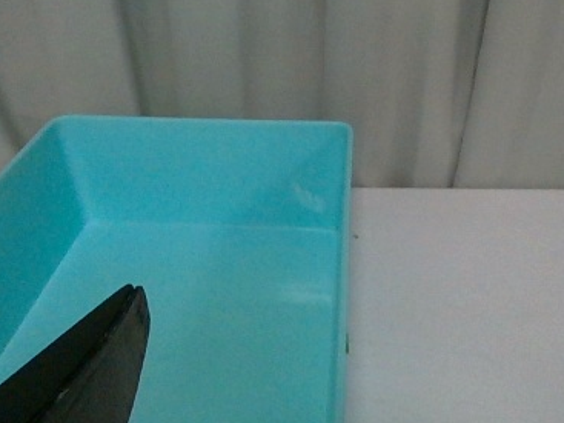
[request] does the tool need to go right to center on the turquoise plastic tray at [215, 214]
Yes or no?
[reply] no
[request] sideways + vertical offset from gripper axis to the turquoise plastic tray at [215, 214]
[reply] left by 10.6 cm and down by 23.4 cm
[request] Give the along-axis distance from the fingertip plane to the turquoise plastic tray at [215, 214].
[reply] 35.7 cm
